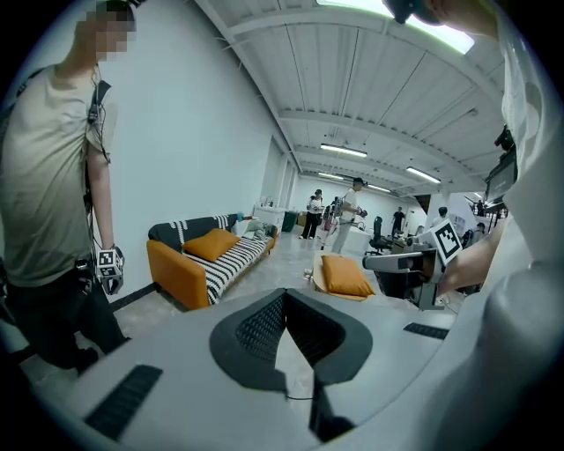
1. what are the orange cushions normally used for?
leaning or resting on
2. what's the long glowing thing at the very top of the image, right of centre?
a ceiling light
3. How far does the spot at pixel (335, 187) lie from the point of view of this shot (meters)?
Relative to the camera, the spot at pixel (335, 187) sits at a depth of 4.42 meters.
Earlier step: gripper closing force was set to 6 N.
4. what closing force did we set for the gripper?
6 N
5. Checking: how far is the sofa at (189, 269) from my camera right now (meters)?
The sofa at (189, 269) has a depth from the camera of 0.72 meters.
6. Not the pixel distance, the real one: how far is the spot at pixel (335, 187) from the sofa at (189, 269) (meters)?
A string stretched from the spot at pixel (335, 187) to the sofa at (189, 269) would measure 4.70 meters.
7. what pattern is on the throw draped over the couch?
black and white stripes
